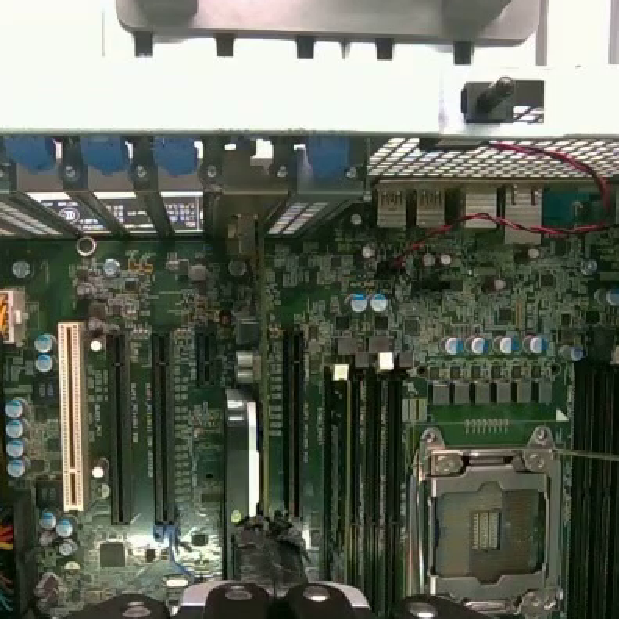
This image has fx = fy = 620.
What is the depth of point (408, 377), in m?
0.294
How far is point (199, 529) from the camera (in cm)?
29.5
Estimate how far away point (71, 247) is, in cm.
28.4
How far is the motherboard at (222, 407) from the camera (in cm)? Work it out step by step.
True size ≈ 28.0 cm
Edges: (6, 399), (592, 423)
Apparent size = √((592 - 6)² + (423 - 399)²) = 586 px
Depth = focal length × true size / apparent size = 620 × 28.0 / 586 = 29.6 cm
